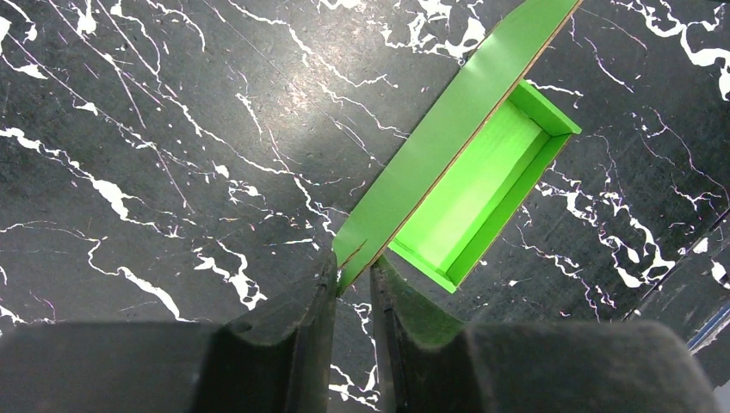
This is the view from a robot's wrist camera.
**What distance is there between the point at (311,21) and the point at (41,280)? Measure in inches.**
9.2

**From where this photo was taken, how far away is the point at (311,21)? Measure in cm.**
22.4

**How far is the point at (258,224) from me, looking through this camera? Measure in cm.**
24.3

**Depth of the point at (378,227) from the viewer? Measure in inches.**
5.7

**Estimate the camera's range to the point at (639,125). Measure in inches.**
10.4

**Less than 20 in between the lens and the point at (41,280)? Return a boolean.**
true

